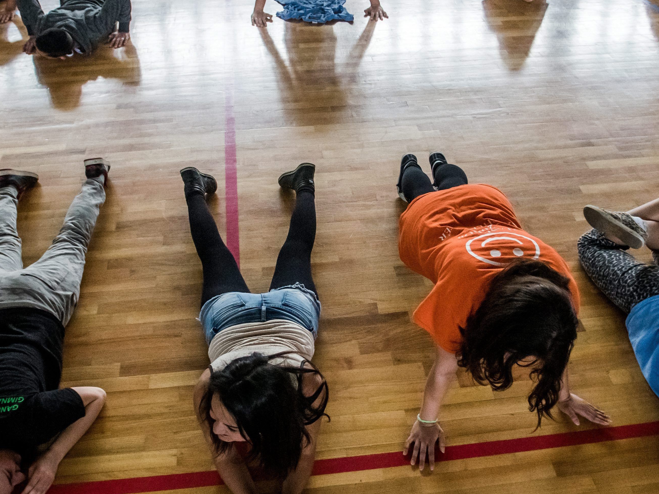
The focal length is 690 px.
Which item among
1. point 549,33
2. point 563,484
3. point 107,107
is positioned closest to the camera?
point 563,484

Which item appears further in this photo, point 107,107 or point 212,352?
point 107,107

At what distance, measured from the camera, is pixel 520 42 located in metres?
5.24

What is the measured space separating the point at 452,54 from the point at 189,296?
113 inches

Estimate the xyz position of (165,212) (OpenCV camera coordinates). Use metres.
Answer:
(-0.88, -0.19, 3.74)

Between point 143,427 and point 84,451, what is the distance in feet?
0.77

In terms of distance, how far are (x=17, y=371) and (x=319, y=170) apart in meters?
1.98

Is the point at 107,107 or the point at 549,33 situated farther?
the point at 549,33

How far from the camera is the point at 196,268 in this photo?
11.3 feet

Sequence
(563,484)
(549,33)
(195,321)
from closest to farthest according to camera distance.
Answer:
(563,484) → (195,321) → (549,33)

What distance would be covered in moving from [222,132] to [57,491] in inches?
93.5

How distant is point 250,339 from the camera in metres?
2.63

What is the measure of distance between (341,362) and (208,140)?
1870mm

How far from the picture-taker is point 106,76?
4871 mm

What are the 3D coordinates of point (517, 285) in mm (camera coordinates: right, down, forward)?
(563, 114, 2085)

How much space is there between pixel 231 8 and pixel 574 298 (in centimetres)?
436

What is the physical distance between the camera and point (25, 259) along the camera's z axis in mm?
3454

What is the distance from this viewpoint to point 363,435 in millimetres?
2751

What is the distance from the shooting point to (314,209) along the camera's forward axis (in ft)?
11.5

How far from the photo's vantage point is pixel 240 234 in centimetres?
357

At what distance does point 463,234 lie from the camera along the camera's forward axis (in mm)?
2620

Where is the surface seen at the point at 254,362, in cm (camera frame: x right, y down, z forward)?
(-23, 36, 217)
